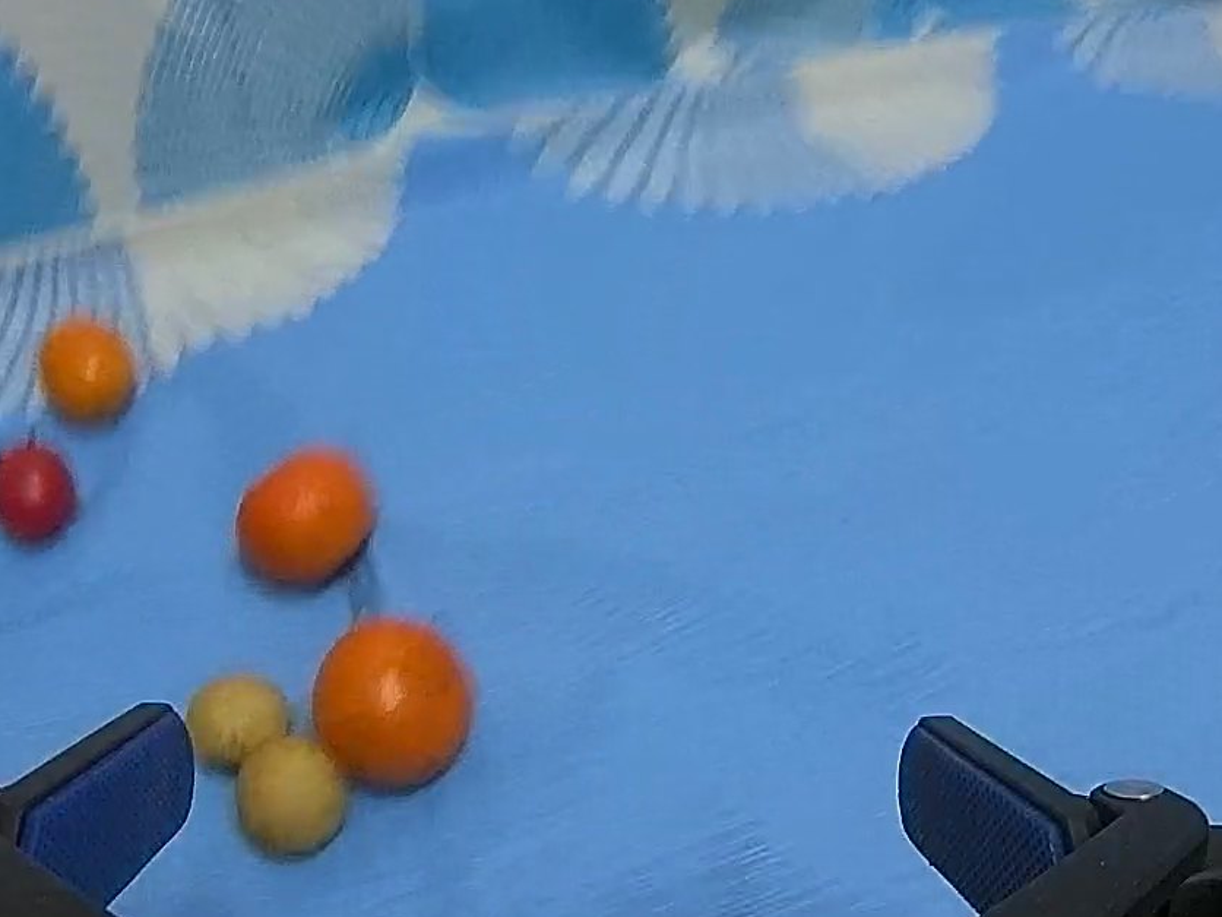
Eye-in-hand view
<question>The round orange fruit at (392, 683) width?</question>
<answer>3.6 cm.</answer>
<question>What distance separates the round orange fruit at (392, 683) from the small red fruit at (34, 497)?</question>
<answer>15.3 cm.</answer>
